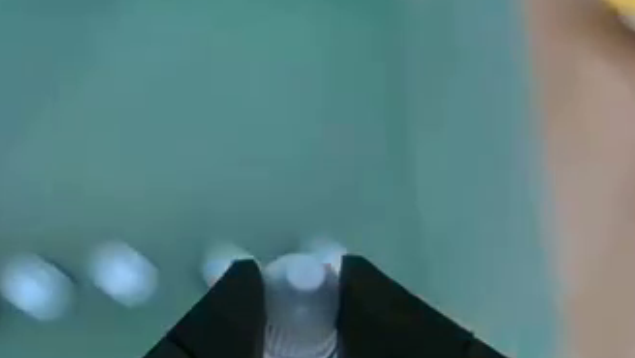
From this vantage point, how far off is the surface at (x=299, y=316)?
The z-distance from the camera to the surface at (x=299, y=316) is 100 millimeters.
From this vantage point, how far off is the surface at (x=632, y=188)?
The z-distance from the camera to the surface at (x=632, y=188) is 315 millimeters.
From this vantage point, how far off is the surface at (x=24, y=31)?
The z-distance from the camera to the surface at (x=24, y=31) is 241 millimeters.
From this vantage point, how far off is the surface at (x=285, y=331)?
The z-distance from the camera to the surface at (x=285, y=331) is 101 millimeters.
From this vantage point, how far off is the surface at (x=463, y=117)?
The z-distance from the camera to the surface at (x=463, y=117) is 295 millimeters.
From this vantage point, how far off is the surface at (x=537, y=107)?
The z-distance from the camera to the surface at (x=537, y=107) is 308 millimeters.
